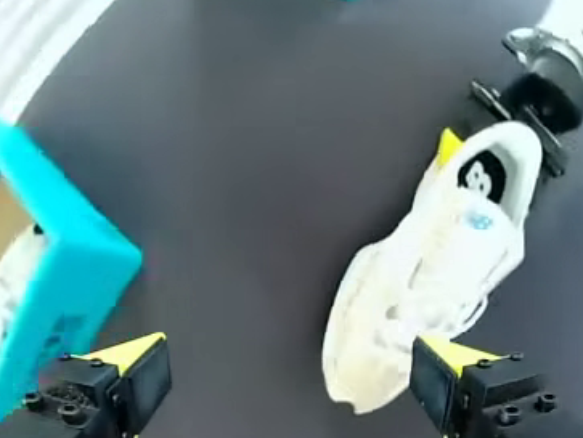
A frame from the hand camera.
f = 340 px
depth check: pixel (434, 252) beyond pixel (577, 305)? No
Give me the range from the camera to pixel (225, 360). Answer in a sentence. Relative to the camera, pixel (225, 360) sits at a depth of 31.7 centimeters.
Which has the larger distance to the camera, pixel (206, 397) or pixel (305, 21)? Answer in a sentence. Between pixel (206, 397) and pixel (305, 21), the more distant from the lens is pixel (305, 21).
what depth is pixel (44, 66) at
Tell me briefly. By my estimate, pixel (44, 66) is 133.8 centimeters from the camera.
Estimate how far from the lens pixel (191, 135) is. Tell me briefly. Looking through the camera, pixel (191, 135) is about 35.8 centimeters away.
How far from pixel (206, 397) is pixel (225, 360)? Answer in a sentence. Measured point to point, pixel (225, 360) and pixel (206, 397) are 4.9 centimeters apart.
